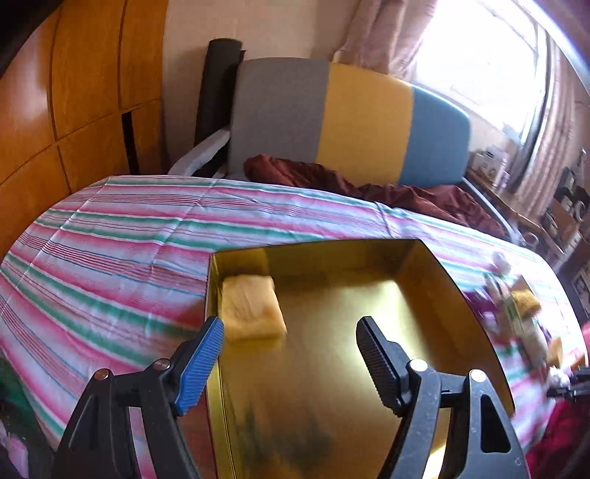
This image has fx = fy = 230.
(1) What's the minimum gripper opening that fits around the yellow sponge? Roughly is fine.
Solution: 6 centimetres.
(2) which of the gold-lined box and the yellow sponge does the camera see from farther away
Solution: The gold-lined box.
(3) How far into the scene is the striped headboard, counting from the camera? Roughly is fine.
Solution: 77 centimetres.
